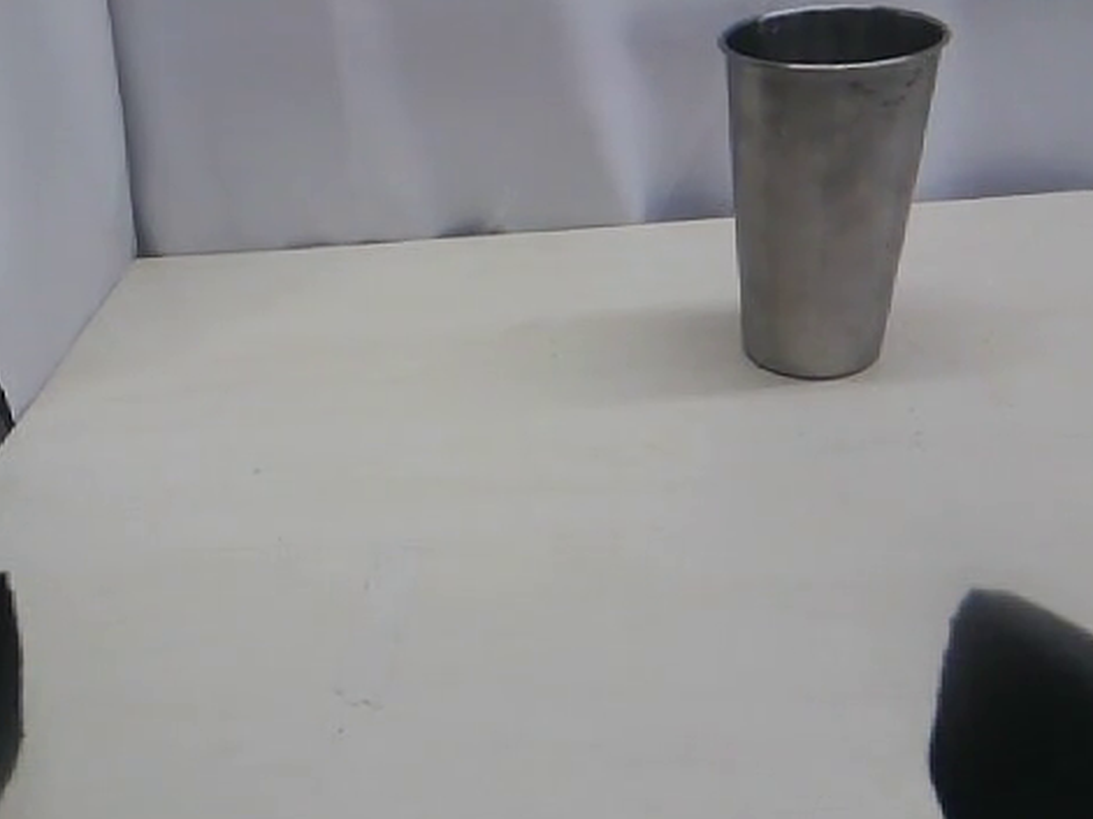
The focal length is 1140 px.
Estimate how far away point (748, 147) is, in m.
0.471
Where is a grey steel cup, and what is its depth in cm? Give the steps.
Position in the image: (827, 184)
Edges: (833, 7), (845, 373)
Size in the image = sqrt((845 - 833)**2 + (373 - 7)**2) = 366 px
Physical size ~ 16.0 cm
Depth = focal length * physical size / size in the image = 1140 * 16.0 / 366 = 49.8 cm
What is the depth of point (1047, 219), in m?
0.628
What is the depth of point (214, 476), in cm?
49.9
